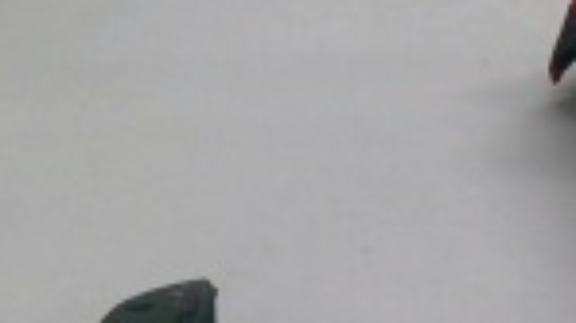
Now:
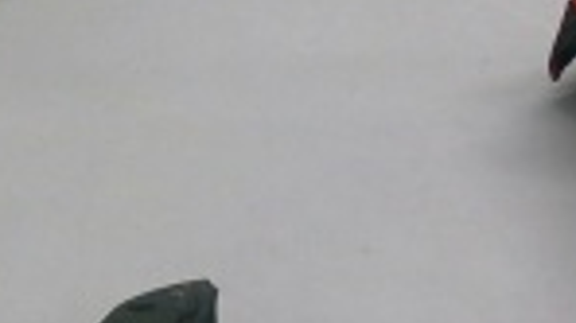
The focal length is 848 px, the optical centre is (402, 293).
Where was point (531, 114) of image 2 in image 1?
[531, 117]
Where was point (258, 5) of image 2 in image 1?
[258, 5]
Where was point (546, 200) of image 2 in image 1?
[546, 202]
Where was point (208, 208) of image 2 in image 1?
[207, 207]
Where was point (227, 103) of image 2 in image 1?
[227, 102]
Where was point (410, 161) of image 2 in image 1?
[410, 162]
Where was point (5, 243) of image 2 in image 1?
[3, 240]
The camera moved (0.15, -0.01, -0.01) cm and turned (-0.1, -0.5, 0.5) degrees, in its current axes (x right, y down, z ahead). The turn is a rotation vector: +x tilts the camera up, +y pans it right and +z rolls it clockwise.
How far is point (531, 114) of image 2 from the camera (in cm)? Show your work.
Same point in image 1: (531, 117)
Lens distortion: small
With the camera's turn undone = (531, 117) rotated by (0.1, 0.5, -0.5) degrees = (537, 114)
Parallax in x = 537 - 531 = 6 px, too small to triangulate
Depth: about 19.3 cm
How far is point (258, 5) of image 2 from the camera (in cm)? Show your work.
Same point in image 1: (258, 5)
Lens distortion: small
With the camera's turn undone = (258, 5) rotated by (0.1, 0.5, -0.5) degrees = (263, 5)
Parallax in x = 263 - 258 = 5 px, too small to triangulate
Depth: about 22.5 cm
